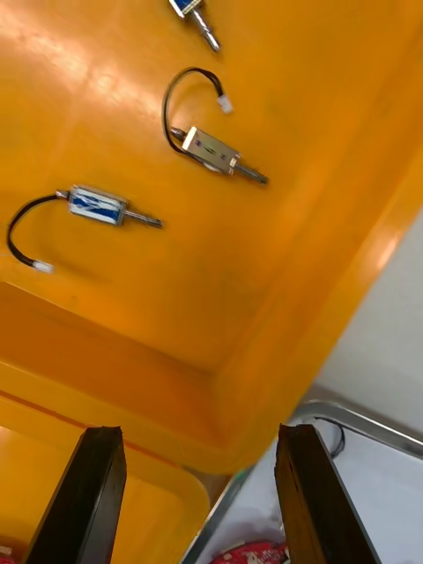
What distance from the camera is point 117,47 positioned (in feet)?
0.614

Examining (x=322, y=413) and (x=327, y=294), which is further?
(x=322, y=413)

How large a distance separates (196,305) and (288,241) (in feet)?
0.236

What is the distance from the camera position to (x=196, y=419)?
0.189 meters

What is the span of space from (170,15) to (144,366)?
19.9cm

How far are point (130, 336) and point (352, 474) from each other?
8.02 inches

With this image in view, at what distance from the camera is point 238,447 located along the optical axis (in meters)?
0.176

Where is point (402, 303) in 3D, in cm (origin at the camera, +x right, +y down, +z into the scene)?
(13.7, 2.1, 23.7)

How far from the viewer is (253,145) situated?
0.204 metres

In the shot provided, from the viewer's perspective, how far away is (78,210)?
19.4 cm

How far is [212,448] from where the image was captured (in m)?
0.175

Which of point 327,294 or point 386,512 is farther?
point 386,512

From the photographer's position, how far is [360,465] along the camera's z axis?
0.265m

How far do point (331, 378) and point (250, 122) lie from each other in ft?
0.595

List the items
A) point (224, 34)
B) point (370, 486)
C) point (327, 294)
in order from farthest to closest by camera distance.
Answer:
point (370, 486) → point (224, 34) → point (327, 294)

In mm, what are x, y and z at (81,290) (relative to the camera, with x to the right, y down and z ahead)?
(-77, 11, 219)

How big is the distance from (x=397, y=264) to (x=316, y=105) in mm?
116

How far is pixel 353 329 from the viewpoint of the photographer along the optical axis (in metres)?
0.239

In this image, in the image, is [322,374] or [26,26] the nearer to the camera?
[26,26]

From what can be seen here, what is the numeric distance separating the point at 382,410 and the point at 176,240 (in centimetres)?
19.8

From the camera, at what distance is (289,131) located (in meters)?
0.203

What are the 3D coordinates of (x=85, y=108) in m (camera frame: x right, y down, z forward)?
(-0.066, -0.093, 0.193)

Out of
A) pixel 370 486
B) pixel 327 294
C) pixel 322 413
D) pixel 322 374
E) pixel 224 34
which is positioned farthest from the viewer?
pixel 370 486
